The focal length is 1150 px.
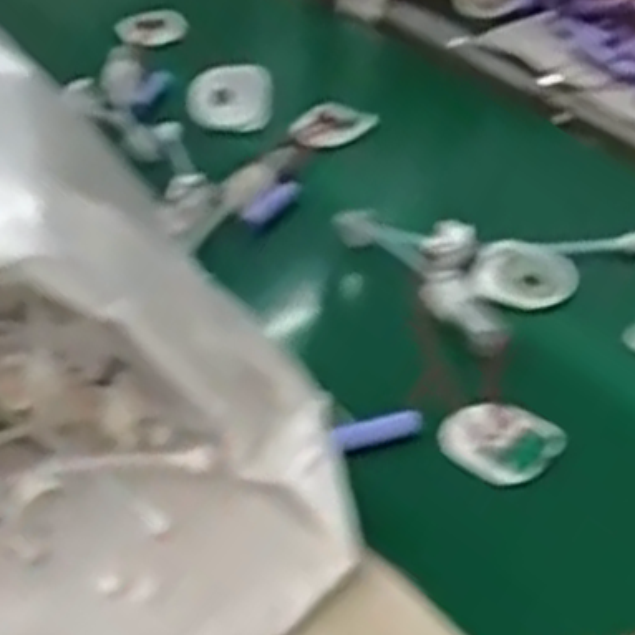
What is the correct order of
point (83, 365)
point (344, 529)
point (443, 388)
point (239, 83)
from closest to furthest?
point (344, 529), point (83, 365), point (443, 388), point (239, 83)

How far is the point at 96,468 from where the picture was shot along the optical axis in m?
0.586

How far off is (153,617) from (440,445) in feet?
0.612

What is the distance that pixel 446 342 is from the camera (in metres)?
0.711

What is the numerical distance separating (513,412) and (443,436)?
0.043m

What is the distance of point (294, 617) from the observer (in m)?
0.517

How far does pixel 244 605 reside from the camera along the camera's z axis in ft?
1.708

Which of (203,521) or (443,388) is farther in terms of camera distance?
(443,388)

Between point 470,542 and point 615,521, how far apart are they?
0.087m

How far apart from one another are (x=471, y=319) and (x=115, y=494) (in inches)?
9.79

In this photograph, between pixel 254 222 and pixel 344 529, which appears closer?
pixel 344 529

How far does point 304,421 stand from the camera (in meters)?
0.546

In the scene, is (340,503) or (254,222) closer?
(340,503)

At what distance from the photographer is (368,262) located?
0.832 metres

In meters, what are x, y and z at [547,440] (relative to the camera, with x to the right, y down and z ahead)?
(0.126, 0.067, 0.626)

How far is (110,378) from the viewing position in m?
0.635

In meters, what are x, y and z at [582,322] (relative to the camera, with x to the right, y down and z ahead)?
(0.166, 0.003, 0.717)

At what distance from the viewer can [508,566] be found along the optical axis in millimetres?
648

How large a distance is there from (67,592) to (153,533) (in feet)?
0.167

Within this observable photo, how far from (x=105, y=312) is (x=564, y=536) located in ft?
1.098

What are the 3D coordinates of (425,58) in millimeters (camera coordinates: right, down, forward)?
(98, -235, 1061)

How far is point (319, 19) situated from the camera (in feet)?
3.925

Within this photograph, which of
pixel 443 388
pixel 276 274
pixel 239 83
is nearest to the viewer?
pixel 443 388
